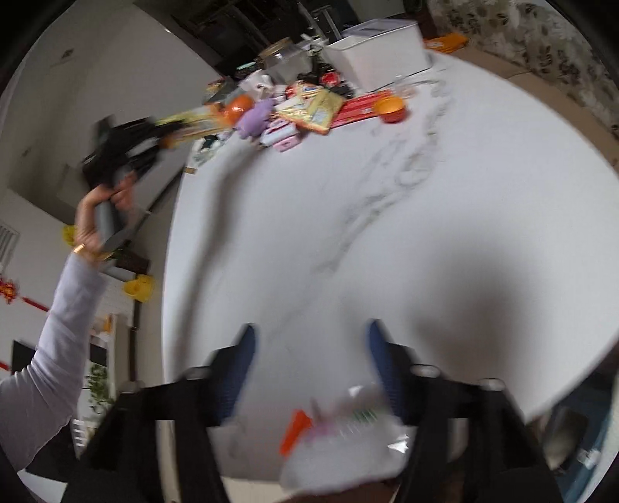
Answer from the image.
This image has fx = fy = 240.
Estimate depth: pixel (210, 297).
13.1 in
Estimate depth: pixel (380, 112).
10.4 in
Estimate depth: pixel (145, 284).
79.1 in
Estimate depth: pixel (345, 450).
6.5 in
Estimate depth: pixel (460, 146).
8.3 in
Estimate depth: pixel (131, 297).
80.8 in
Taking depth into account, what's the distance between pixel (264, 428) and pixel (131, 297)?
105.4 in
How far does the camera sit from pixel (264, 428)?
8.3 in
